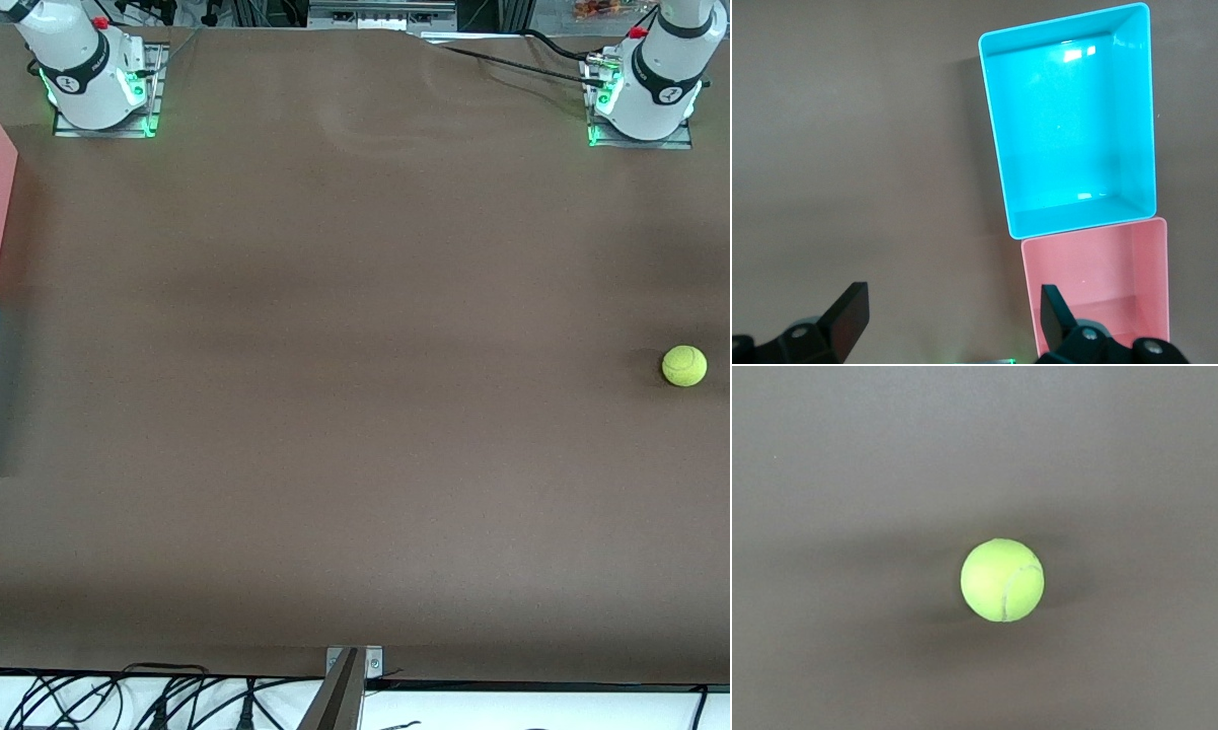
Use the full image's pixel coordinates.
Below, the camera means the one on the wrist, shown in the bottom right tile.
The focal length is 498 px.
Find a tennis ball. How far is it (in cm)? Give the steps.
Location: (1002, 580)
Edges: (960, 580), (1044, 580)
Apparent size = 1044 − 960 = 84 px
True size ≈ 6.5 cm
Depth = focal length × true size ÷ apparent size = 498 × 6.5 ÷ 84 = 38.5 cm
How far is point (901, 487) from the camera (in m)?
0.407
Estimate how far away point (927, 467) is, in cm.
40.4
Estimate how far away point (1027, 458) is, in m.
0.406
